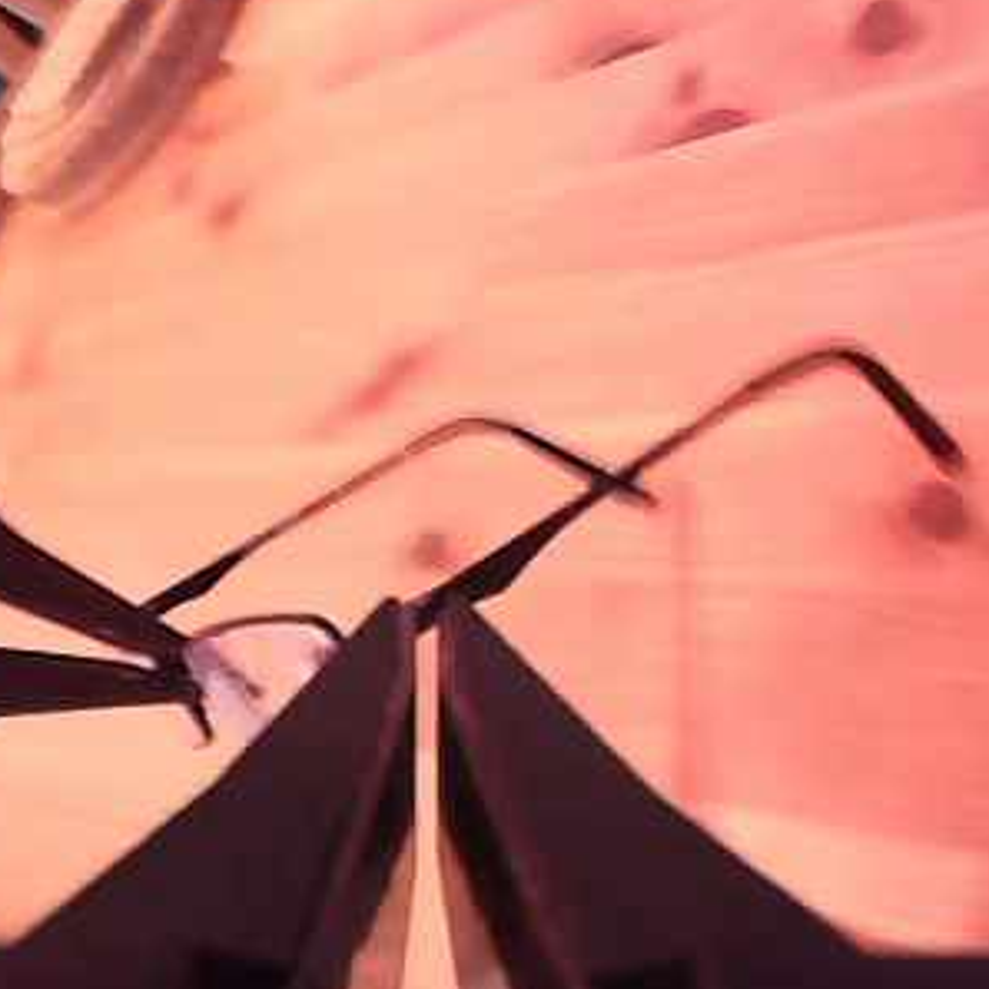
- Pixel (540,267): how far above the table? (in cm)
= 0.0
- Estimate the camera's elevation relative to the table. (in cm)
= 23.4
